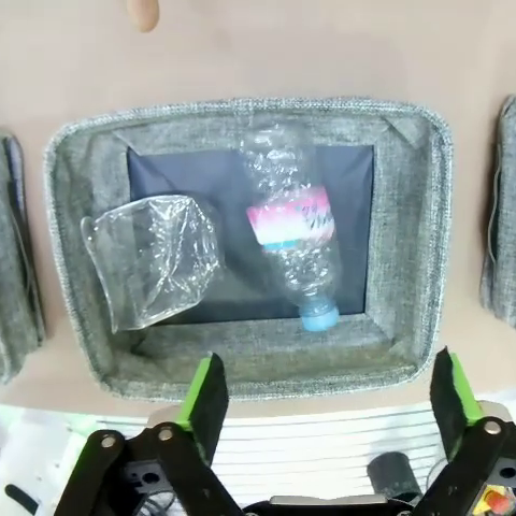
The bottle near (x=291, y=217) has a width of 6 cm.
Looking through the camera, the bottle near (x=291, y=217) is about 28 cm away.
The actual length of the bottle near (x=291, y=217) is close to 17 cm.
